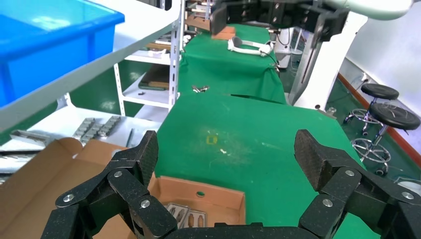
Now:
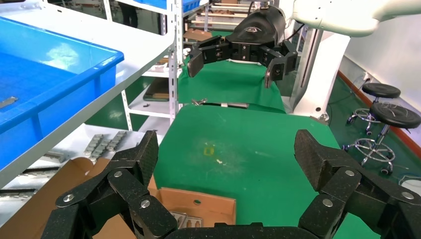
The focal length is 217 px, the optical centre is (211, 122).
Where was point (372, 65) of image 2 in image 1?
[371, 66]
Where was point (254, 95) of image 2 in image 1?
[255, 88]
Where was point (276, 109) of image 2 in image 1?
[278, 103]
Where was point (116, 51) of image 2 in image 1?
[115, 11]
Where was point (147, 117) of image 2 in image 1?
[142, 105]
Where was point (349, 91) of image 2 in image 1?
[346, 92]
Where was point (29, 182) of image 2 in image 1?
[8, 167]
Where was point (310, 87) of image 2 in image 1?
[311, 83]
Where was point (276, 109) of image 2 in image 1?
[279, 102]
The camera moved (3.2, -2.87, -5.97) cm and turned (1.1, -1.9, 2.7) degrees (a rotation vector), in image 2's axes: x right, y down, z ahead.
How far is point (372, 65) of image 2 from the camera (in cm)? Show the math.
In image 1: (371, 66)
Lens distortion: small
With the camera's turn undone = (371, 66) rotated by (-1.1, 1.9, -2.7) degrees = (379, 61)
Disparity in x = 379 - 372 = 7 px, too small to triangulate
Depth by eye ~ 278.2 cm
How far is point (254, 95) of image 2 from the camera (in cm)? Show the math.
In image 1: (255, 88)
Lens distortion: small
With the camera's turn undone = (255, 88) rotated by (-1.1, 1.9, -2.7) degrees = (261, 90)
Disparity in x = 261 - 254 = 7 px, too small to triangulate
Depth by eye ~ 140.2 cm
